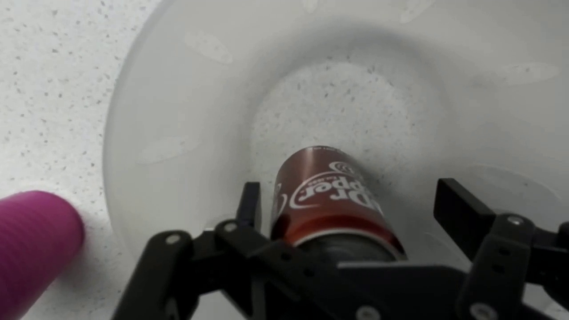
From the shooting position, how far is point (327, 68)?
19.7cm

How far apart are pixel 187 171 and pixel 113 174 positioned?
0.162 ft

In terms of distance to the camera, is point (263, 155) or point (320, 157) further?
point (263, 155)

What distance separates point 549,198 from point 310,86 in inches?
6.94

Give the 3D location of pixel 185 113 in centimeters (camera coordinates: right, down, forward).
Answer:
(-6.4, -3.0, 20.6)

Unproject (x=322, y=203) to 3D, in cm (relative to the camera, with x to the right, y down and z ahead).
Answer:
(1.5, 1.8, 13.7)

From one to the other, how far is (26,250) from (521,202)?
0.30m

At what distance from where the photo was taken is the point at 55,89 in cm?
20.2

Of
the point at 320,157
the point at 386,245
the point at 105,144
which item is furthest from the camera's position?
the point at 105,144

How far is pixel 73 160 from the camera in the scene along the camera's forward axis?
21.4cm

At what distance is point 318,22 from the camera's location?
7.45 inches

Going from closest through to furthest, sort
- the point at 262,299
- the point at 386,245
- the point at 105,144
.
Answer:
1. the point at 262,299
2. the point at 386,245
3. the point at 105,144

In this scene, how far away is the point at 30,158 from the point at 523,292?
26.4 cm

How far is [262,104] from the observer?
20.3 cm

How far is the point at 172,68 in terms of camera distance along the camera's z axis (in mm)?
198

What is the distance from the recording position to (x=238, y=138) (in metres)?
0.21

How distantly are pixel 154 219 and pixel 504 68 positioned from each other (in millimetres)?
243

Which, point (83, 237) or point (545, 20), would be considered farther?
point (83, 237)

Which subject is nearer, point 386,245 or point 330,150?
point 386,245

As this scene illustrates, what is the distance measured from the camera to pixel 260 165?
214mm

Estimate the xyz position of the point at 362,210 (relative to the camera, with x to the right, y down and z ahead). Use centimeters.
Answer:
(3.1, 2.0, 13.3)

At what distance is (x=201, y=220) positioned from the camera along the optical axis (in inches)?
8.87

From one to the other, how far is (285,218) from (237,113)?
0.09m
